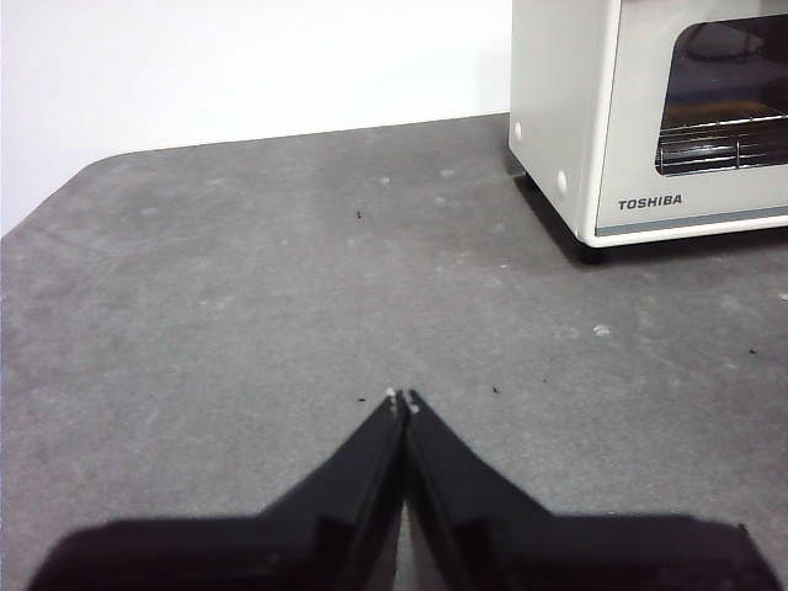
Relative to the gripper's current aim, how far over and up or down is the oven at (653,117) in mm? Tell me briefly.
Answer:
Adjust 146 millimetres right and 54 millimetres up.
Determine the axial distance between the fingertips and the oven at (653,117). Give it in mm. Tell me briefly.
Answer:
Around 242 millimetres forward.
